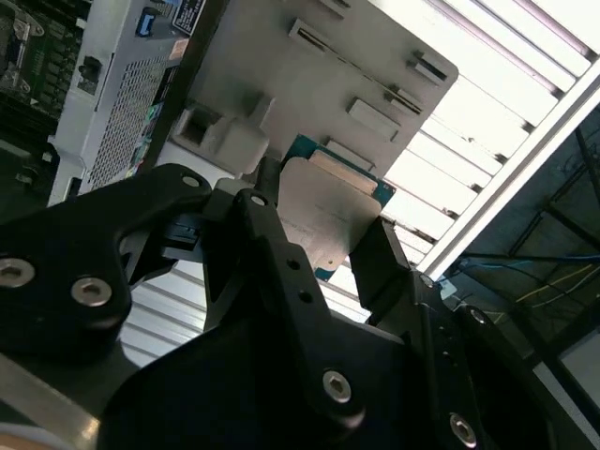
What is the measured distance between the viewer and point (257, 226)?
97mm

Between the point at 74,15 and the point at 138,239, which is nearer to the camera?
the point at 138,239

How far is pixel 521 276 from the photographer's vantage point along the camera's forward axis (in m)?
1.41

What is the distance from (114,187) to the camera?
0.09 meters

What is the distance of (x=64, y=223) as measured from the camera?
0.07 m

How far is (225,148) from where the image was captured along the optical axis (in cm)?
24.7

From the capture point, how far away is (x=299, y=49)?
1.130 feet

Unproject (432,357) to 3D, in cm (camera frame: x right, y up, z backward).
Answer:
(2.9, -2.9, -8.1)

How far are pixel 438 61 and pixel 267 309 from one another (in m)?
0.33

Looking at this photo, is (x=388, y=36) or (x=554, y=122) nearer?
(x=388, y=36)

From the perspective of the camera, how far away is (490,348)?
99mm

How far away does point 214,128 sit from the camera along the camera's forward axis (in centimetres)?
34.7

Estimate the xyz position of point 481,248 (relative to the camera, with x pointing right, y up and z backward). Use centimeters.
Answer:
(67.6, -9.6, -136.5)

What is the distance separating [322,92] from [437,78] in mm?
106

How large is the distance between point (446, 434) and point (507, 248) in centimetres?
150.2

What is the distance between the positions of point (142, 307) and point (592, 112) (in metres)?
1.39
